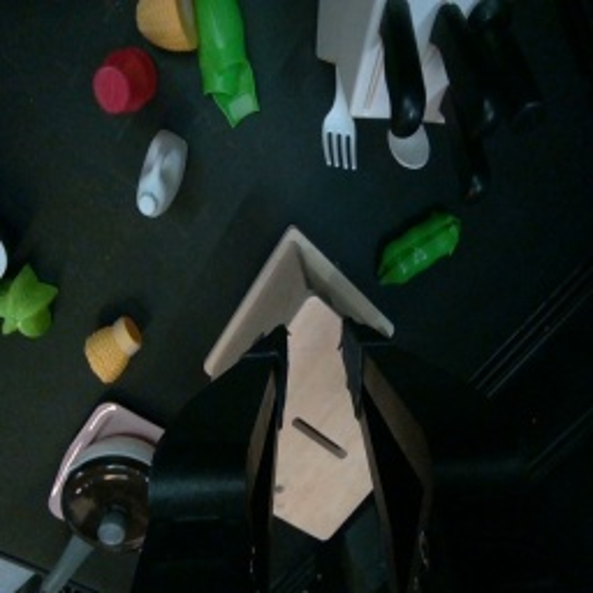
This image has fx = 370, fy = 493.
For the spot at (232, 130) and the spot at (184, 49), which is farther from the camera?
A) the spot at (184, 49)
B) the spot at (232, 130)

B) the spot at (232, 130)

Give the depth of the spot at (45, 510) relative to the camera.
A) 28.6 cm
B) 43.7 cm
C) 18.8 cm

B) 43.7 cm

Is the spot at (200, 489) nearer the camera than the spot at (529, 56), or is it the reverse?
A) the spot at (529, 56)
B) the spot at (200, 489)

B) the spot at (200, 489)

Checking: how far is the spot at (360, 385) from my camera right now?
A) 43.7 cm
B) 12.3 cm
C) 23.1 cm

B) 12.3 cm

What's the z-distance of the spot at (79, 420) from the camera?
A) 80.5 cm
B) 9.4 cm
C) 19.3 cm
D) 39.4 cm

D) 39.4 cm

How far would I have to move to get from the spot at (200, 489) to the spot at (184, 49) in a straight line?
A) 45.6 cm
B) 80.4 cm
C) 25.9 cm
D) 14.7 cm

C) 25.9 cm

